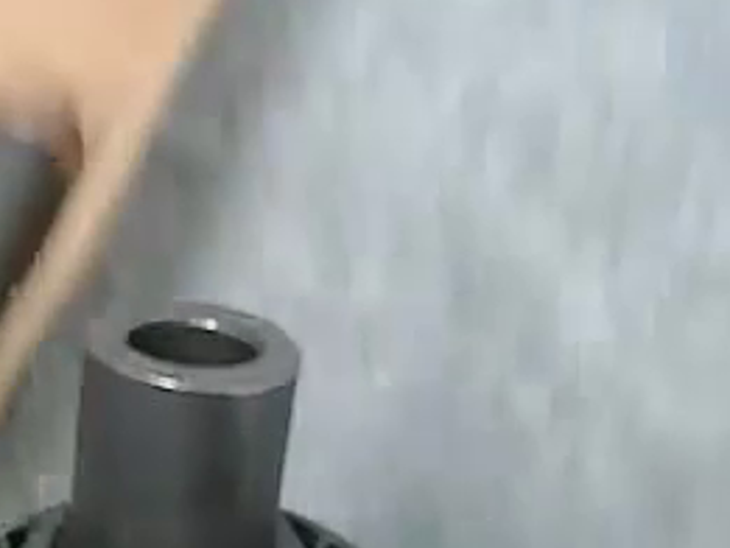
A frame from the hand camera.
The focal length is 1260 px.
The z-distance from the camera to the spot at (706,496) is 0.224 metres.
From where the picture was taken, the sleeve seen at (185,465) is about 0.095 metres away.
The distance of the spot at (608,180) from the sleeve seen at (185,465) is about 0.173 metres.
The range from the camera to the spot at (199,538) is 0.098 metres.
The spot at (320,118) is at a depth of 0.241 metres.
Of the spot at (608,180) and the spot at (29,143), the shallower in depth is the spot at (29,143).
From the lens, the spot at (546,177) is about 0.250 metres away.
